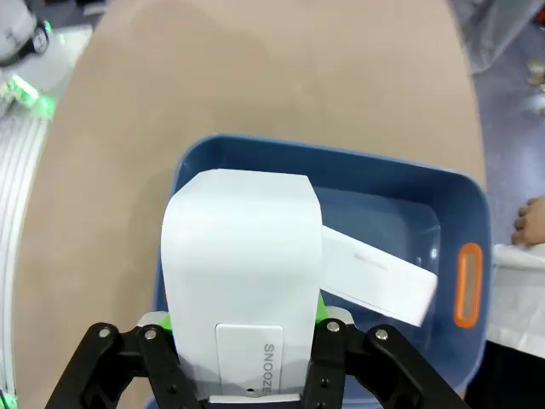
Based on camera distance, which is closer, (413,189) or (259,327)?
(259,327)

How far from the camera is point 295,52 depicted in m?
0.374

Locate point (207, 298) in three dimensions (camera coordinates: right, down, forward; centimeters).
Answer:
(-1.9, 2.5, 8.4)

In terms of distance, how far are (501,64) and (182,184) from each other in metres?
2.155

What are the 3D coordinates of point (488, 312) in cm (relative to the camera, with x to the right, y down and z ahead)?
(19.3, 9.1, 21.9)

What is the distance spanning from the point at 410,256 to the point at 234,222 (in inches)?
11.21

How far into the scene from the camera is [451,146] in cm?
35.2

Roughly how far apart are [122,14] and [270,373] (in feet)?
1.761

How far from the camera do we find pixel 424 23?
1.321 feet

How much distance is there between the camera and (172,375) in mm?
78

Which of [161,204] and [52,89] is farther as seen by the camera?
[52,89]

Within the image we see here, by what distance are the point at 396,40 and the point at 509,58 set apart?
6.325 ft

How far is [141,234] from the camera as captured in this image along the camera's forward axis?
0.317 metres

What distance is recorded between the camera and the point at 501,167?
4.127ft

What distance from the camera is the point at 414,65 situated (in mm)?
379

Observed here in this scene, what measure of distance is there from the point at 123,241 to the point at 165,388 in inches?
10.96

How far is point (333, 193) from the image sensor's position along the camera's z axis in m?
0.325

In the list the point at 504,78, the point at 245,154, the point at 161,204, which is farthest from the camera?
the point at 504,78

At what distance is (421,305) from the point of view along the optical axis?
9.01 inches

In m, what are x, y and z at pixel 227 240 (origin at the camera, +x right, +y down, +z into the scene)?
(-0.012, 0.008, 0.081)

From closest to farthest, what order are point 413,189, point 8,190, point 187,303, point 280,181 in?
point 187,303 < point 280,181 < point 413,189 < point 8,190

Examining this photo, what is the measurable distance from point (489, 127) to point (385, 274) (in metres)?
1.584

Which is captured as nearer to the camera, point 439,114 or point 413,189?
point 413,189
